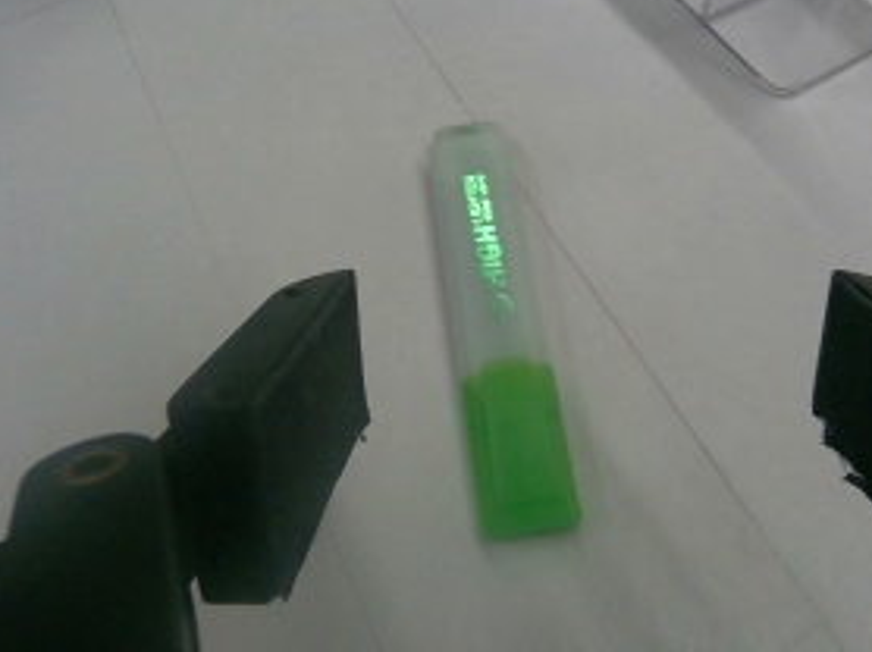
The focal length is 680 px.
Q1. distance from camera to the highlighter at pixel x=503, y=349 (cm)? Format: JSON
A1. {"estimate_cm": 17.5}

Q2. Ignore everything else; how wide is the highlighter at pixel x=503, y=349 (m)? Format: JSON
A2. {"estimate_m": 0.025}

